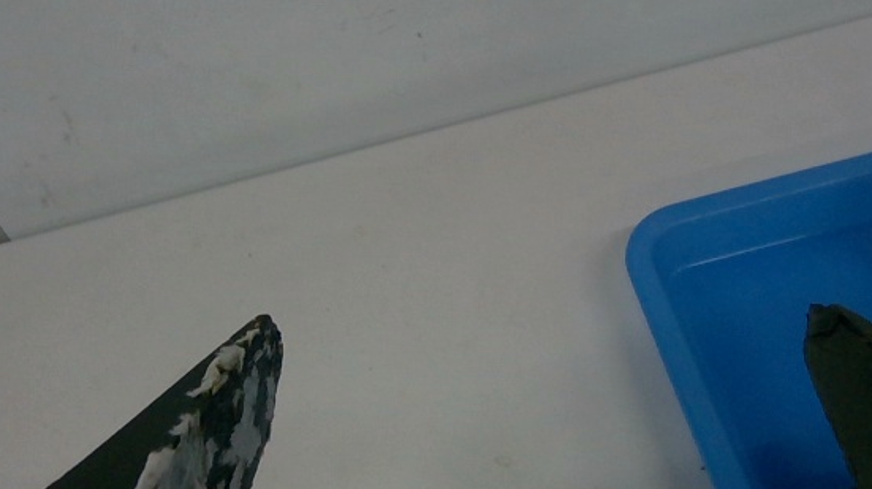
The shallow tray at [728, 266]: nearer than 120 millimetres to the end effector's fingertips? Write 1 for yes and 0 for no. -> 0
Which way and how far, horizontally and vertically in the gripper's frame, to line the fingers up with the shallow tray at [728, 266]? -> right: 121 millimetres; down: 141 millimetres
